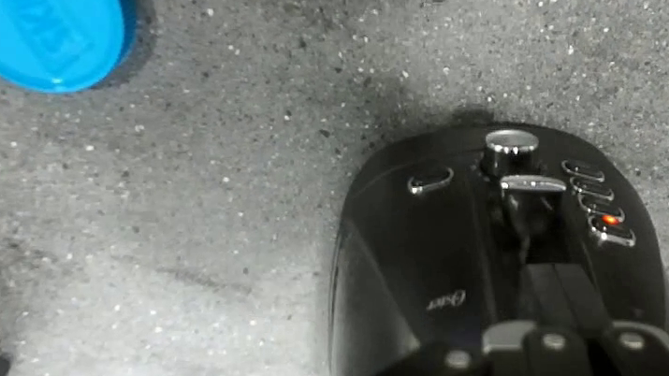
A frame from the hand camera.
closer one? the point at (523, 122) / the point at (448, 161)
The point at (448, 161).

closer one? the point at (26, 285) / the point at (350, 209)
The point at (350, 209).

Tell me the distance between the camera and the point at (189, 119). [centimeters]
35 cm.

